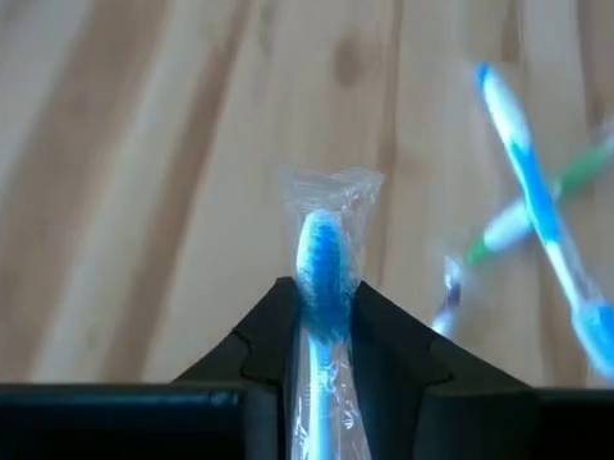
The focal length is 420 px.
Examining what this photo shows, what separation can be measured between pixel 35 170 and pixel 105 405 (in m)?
0.20

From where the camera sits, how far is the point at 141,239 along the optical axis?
18.8cm

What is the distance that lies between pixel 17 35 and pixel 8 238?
117 mm

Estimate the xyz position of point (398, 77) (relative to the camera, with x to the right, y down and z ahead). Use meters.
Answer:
(0.054, -0.092, 0.253)

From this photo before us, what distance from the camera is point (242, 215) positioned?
20.2 cm

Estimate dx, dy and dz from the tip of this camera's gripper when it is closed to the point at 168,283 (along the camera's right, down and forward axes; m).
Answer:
(-0.066, 0.004, 0.074)

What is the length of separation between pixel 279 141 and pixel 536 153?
15.3 centimetres

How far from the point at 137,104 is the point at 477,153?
19.0cm

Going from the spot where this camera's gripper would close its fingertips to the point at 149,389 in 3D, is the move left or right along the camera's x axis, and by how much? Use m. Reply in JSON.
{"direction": "left", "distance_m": 0.017}

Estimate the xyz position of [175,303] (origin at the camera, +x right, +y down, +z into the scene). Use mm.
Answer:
(-59, 33, 182)

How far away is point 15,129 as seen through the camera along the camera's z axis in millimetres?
195

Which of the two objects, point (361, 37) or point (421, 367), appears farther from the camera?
point (361, 37)

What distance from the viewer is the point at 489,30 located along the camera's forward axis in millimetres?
282

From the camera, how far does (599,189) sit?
0.25 m

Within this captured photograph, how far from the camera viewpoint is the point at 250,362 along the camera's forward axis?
63 mm

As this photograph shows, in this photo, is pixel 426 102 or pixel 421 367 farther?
pixel 426 102

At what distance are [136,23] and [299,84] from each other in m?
0.10

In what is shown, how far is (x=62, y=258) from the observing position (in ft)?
0.58

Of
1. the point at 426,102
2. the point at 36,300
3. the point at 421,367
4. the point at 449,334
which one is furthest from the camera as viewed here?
the point at 426,102

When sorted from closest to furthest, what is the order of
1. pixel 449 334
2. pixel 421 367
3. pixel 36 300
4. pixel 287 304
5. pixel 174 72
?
1. pixel 421 367
2. pixel 287 304
3. pixel 36 300
4. pixel 449 334
5. pixel 174 72

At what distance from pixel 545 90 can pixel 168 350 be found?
27.2cm

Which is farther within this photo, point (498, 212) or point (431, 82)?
point (431, 82)

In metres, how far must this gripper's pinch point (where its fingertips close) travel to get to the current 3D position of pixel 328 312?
0.01

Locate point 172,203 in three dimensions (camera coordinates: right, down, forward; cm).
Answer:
(-6.6, -1.3, 19.7)

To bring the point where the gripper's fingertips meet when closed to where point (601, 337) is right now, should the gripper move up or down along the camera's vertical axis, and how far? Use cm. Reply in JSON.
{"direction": "down", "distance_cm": 2.6}

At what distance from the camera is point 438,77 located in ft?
0.85

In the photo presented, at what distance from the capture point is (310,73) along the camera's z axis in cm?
24.1
